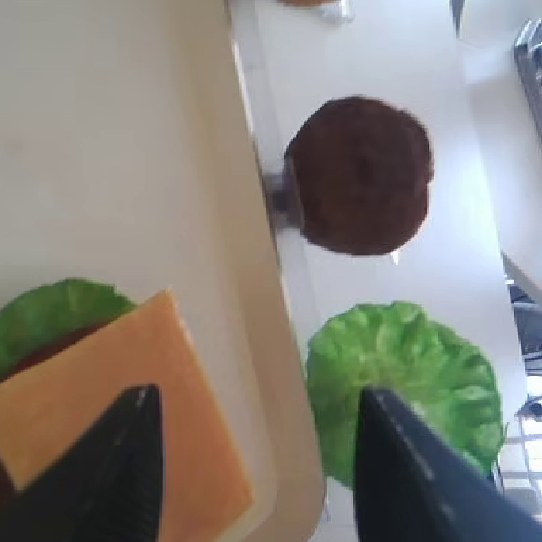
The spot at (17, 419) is 2.7 centimeters above the table.
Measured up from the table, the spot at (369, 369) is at 2.6 centimeters.
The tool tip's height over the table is 13.6 centimeters.
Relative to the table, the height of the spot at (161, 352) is 3.3 centimeters.
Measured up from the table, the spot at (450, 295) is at 0.0 centimeters.
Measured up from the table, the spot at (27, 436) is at 2.7 centimeters.
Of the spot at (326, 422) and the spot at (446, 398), the spot at (446, 398) is higher.
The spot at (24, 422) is 2.7 centimeters above the table.
